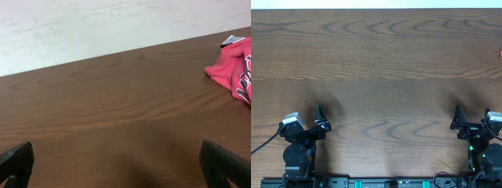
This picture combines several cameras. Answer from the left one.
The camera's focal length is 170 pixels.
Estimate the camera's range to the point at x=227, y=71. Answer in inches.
It's about 14.4 inches away.

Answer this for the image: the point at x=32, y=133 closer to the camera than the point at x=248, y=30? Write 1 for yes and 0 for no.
1

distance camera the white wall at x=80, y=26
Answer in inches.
Estimated at 21.4 inches.

